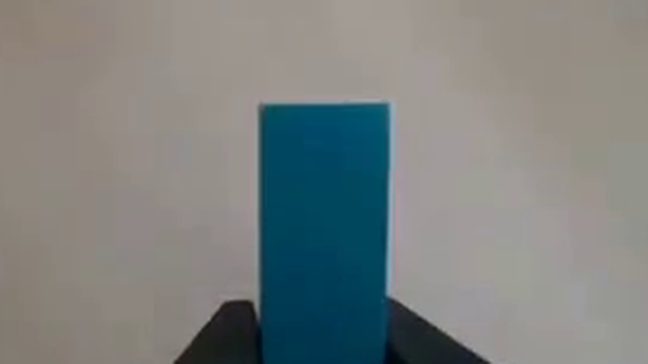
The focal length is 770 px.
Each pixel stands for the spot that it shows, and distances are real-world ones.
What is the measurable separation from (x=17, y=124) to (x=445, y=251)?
0.101m

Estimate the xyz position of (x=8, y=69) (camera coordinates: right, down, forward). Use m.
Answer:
(-0.076, -0.027, 0.177)

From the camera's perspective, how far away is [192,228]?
166 mm

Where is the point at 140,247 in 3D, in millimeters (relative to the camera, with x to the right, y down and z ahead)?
(-40, 14, 164)

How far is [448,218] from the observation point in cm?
16.7

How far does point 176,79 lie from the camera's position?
177 millimetres

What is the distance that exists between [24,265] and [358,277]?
103mm

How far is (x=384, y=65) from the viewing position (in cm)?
17.9

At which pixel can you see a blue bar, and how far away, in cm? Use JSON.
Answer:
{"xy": [327, 336], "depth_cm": 8.7}

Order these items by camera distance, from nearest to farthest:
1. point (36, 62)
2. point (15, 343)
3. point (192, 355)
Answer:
point (192, 355), point (15, 343), point (36, 62)

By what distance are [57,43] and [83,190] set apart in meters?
0.038

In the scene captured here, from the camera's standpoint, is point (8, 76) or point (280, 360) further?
point (8, 76)

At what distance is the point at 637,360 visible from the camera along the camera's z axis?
15.9 centimetres

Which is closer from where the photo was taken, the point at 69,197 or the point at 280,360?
the point at 280,360

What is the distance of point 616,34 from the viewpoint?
182 mm

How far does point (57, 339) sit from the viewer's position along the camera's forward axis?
0.158m

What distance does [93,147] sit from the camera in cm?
17.1
